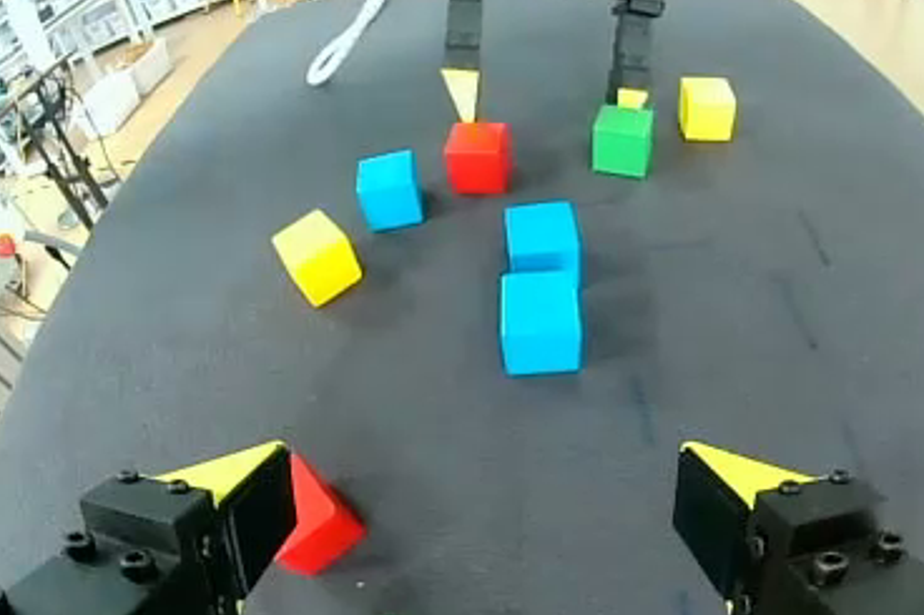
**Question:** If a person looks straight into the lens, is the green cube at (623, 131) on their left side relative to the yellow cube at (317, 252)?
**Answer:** yes

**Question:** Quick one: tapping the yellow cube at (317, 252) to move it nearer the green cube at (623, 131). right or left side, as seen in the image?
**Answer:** left

